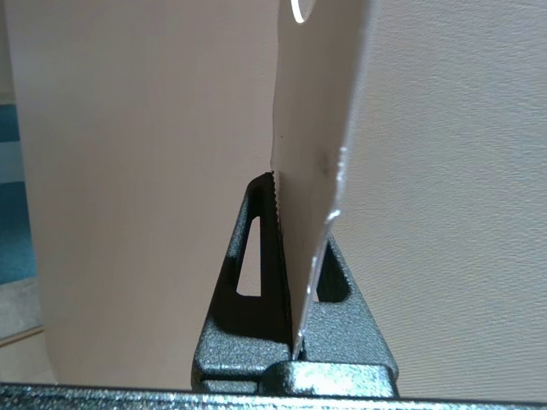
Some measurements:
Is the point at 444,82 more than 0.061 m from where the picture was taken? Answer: yes
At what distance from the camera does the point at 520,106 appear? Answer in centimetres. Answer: ~13.6 cm
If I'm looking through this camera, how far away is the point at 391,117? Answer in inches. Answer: ~6.5 in
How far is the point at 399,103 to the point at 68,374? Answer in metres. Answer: ~0.912 m
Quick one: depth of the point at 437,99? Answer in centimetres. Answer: ~15.1 cm
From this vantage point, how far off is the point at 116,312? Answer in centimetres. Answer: ~45.4 cm
